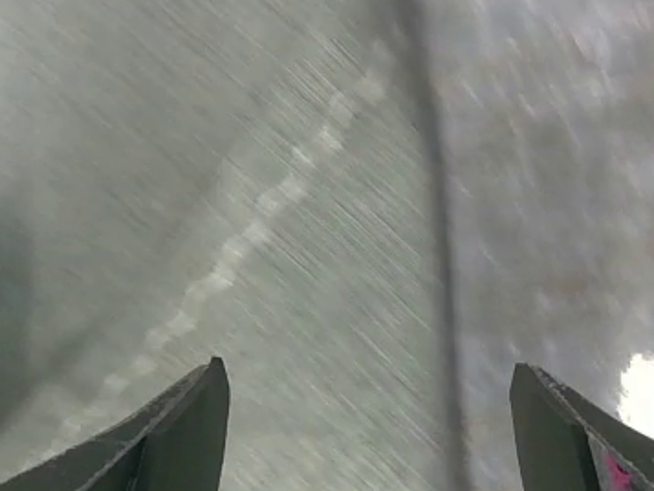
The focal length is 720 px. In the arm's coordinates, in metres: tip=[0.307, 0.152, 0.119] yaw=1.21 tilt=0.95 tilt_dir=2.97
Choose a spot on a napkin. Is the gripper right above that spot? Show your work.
Napkin: at (162, 206)
Going straight down, the gripper lands at: (449, 359)
Offset right in the picture ≈ -0.111 m
Offset up in the picture ≈ 0.059 m
Picture right, in the arm's axes = (cos(yaw), sin(yaw)) = (cos(1.21), sin(1.21)) = (0.353, 0.936)
Picture up, in the arm's axes = (-sin(yaw), cos(yaw)) = (-0.936, 0.353)
Move = offset right * picture right + offset up * picture up = -0.111 * (0.353, 0.936) + 0.059 * (-0.936, 0.353) = (-0.094, -0.083) m
Goal = tip + move = (0.307, 0.152) + (-0.094, -0.083) = (0.213, 0.069) m
Distance to move = sqrt((-0.094)^2 + (-0.083)^2) = 0.125 m
Lined up (within 0.02 m)? 0.125 >= 0.02, so no
